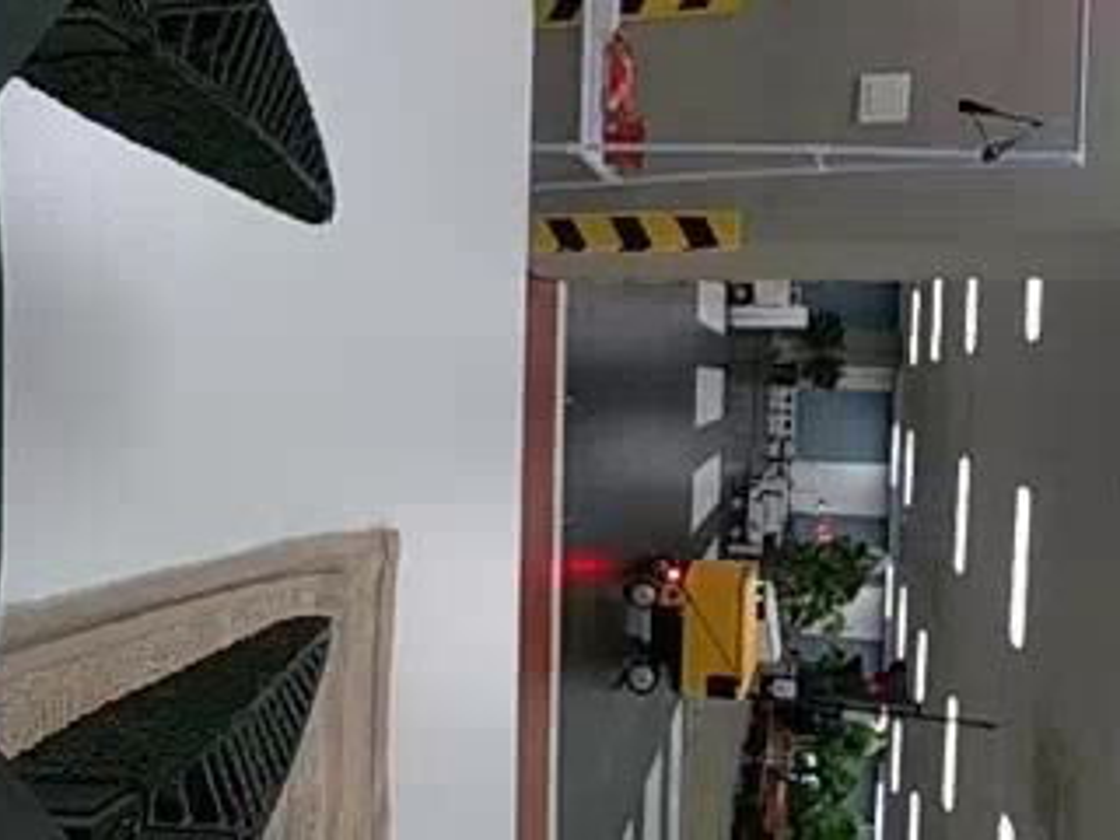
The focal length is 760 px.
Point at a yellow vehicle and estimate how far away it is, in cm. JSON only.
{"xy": [701, 596], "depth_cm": 438.3}
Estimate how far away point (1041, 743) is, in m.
5.38
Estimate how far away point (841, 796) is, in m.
11.28
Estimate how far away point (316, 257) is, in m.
0.32
